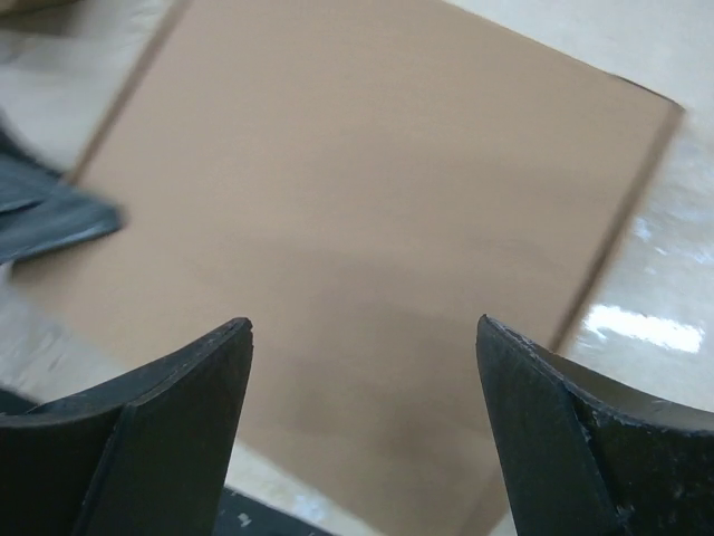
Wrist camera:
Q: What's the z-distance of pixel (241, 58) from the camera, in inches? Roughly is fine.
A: 9
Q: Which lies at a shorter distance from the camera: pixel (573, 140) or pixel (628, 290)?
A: pixel (573, 140)
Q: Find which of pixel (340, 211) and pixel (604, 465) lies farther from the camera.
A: pixel (340, 211)
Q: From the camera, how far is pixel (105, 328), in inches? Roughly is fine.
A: 9
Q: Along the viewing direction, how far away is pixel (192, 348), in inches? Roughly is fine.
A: 4
